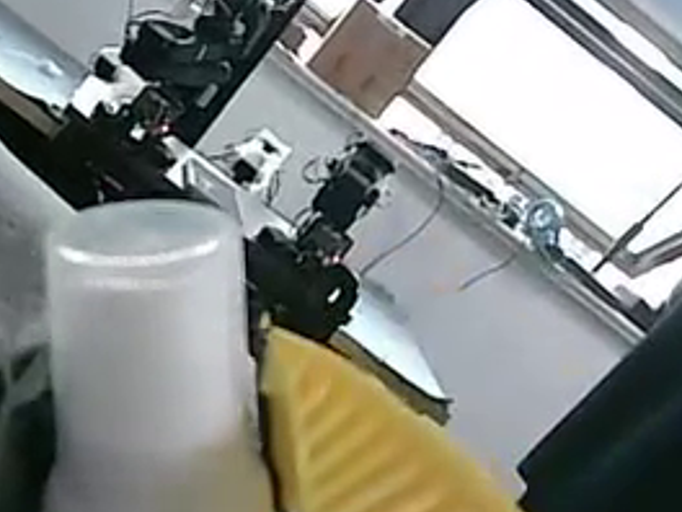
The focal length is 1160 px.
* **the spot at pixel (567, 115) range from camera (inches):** 91
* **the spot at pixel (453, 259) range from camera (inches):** 92
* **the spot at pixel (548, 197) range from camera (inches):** 93
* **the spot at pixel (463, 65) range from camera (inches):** 88
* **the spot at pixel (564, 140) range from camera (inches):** 91
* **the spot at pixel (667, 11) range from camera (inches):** 84
